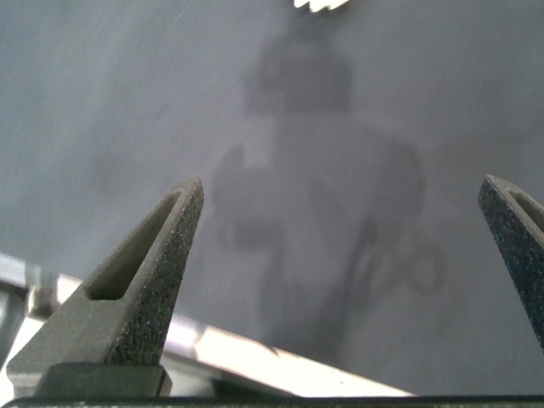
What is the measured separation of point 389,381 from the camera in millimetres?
280

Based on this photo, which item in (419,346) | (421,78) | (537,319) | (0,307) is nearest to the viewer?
(537,319)

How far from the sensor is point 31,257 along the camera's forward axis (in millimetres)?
260

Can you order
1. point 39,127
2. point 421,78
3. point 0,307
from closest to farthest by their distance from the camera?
point 421,78 < point 39,127 < point 0,307

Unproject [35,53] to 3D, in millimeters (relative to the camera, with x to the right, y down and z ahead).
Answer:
(-128, -82, 212)

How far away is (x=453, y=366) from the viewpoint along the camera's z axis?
0.889 feet

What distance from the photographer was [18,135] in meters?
0.230

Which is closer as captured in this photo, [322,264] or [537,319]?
[537,319]

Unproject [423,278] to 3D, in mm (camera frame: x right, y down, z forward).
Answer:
(105, 52, 246)

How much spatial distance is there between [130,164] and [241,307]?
0.121 metres

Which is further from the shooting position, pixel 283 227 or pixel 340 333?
pixel 340 333

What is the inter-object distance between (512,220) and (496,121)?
13.7 centimetres

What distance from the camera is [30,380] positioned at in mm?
67

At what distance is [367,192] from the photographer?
227mm

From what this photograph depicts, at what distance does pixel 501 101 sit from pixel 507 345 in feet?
0.599

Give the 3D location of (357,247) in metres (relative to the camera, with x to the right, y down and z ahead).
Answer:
(0.057, 0.029, 0.241)

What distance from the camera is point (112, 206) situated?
0.242 m

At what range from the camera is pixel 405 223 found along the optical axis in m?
0.232

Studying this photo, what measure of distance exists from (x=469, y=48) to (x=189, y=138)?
0.548ft

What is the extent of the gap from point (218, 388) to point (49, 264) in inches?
7.07

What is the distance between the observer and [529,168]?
0.214 meters

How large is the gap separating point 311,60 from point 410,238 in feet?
0.421

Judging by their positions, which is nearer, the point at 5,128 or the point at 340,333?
the point at 5,128
